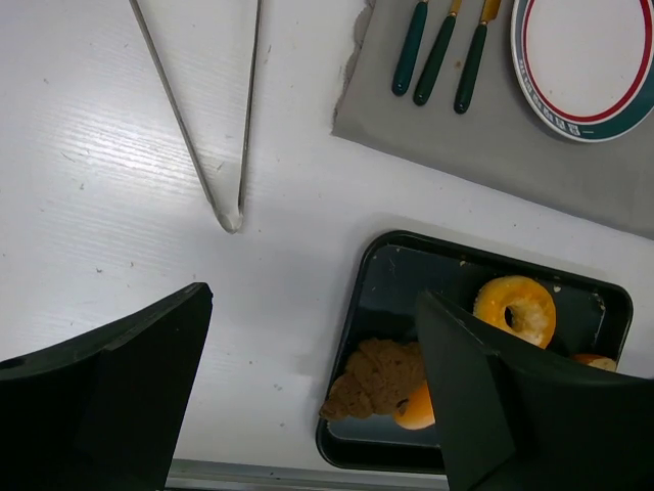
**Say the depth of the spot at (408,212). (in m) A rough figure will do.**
Depth: 0.39 m.

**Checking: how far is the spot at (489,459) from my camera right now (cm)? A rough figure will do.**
Its depth is about 8 cm.

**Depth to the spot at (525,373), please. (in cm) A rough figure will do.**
Depth: 7 cm.

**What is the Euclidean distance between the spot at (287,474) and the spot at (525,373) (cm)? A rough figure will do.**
I get 40 cm.

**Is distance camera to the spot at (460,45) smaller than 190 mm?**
No

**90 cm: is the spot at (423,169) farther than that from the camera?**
No

